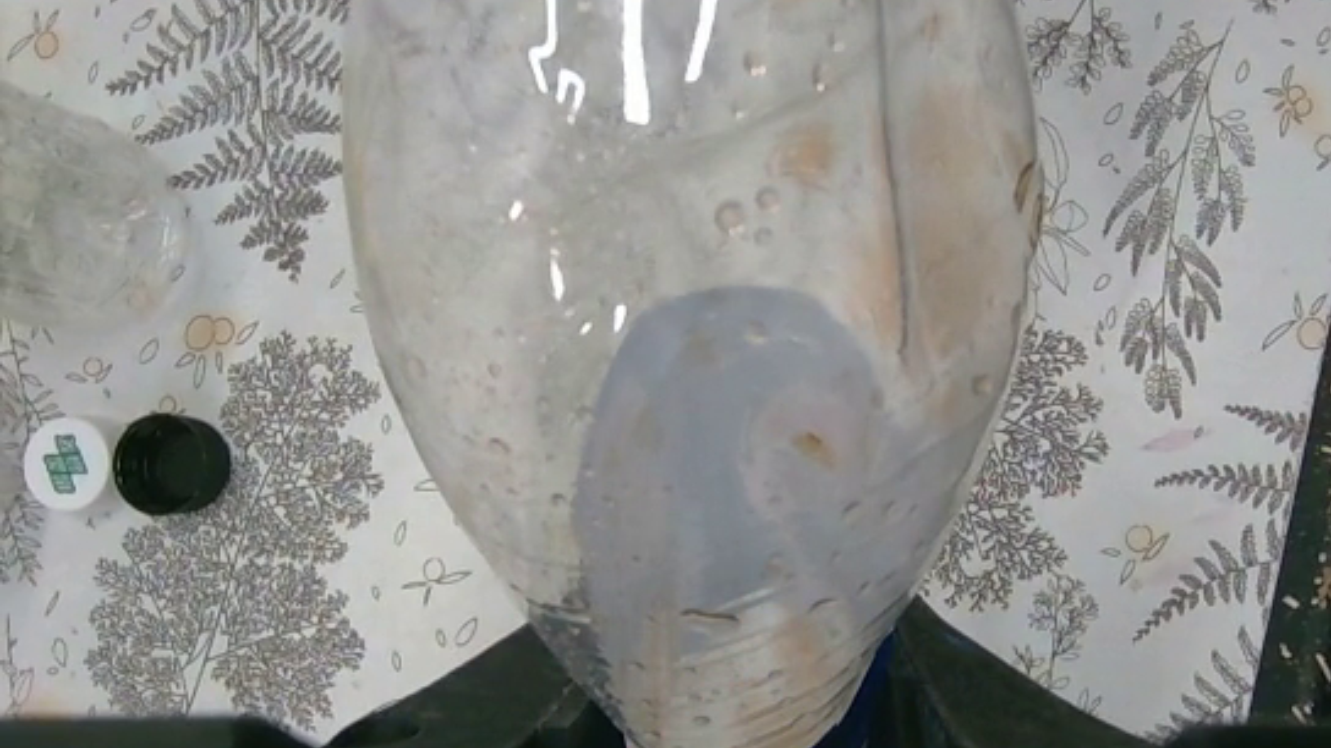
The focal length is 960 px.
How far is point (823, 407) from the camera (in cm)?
6.5
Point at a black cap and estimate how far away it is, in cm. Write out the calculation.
Location: (172, 458)
Edge pixels: (173, 416), (173, 514)
Span in pixels = 514 - 416 = 98 px
True span ≈ 3.0 cm
Depth = focal length · true span / span in pixels = 960 · 3.0 / 98 = 29.4 cm
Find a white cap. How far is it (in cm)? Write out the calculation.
Location: (67, 463)
Edge pixels: (69, 419), (69, 512)
Span in pixels = 512 - 419 = 93 px
True span ≈ 2.8 cm
Depth = focal length · true span / span in pixels = 960 · 2.8 / 93 = 28.9 cm
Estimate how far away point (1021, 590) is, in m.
0.266
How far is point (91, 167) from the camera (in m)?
0.283
